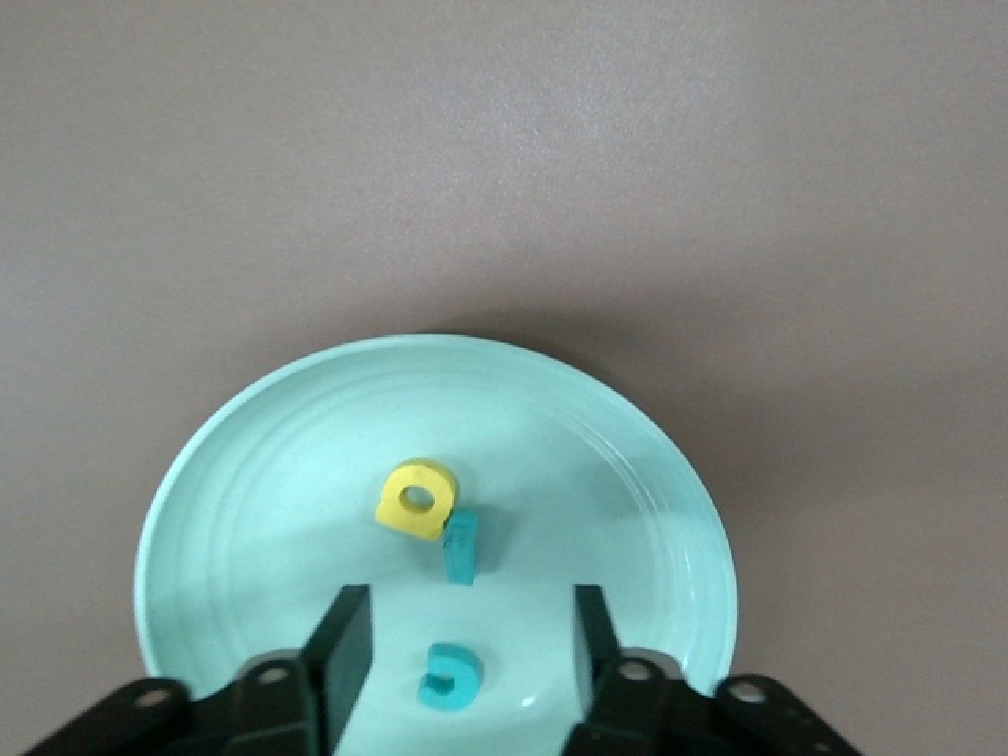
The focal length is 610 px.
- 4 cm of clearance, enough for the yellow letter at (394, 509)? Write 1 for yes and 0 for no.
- 1
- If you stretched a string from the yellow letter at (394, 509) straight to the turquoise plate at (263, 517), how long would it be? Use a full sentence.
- Measured in 3D, the distance from the yellow letter at (394, 509) to the turquoise plate at (263, 517) is 4.8 cm.
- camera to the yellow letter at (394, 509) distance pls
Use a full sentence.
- The z-distance from the camera to the yellow letter at (394, 509) is 20.4 cm.
